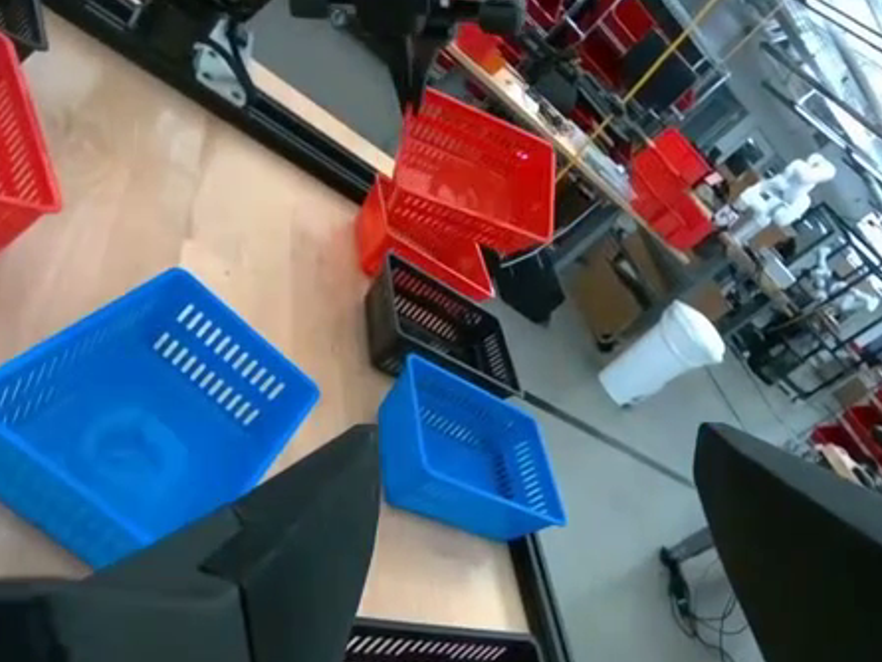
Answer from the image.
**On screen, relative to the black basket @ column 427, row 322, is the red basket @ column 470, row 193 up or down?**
up

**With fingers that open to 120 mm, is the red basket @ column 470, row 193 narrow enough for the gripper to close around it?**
no

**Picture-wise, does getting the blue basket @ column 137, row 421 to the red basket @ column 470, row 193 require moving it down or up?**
up

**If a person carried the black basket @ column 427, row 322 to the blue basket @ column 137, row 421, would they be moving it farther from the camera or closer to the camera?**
closer

